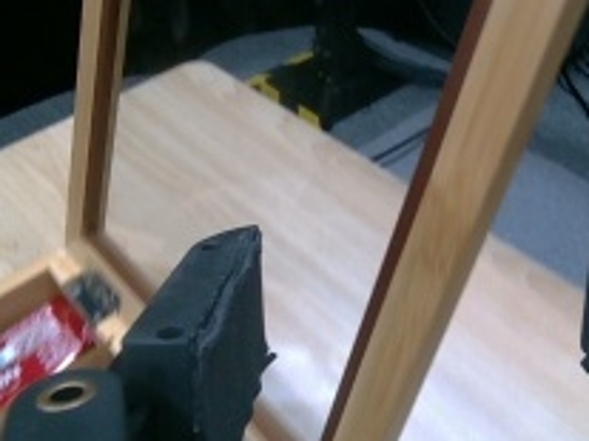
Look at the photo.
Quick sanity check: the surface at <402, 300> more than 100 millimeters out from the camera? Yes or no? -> Yes
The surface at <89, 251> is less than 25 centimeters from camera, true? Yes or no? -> No
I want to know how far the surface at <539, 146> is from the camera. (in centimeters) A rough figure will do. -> 148
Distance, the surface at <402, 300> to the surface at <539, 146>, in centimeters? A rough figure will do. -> 143
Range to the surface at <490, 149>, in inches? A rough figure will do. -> 6
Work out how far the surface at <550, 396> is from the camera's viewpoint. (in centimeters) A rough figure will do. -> 34
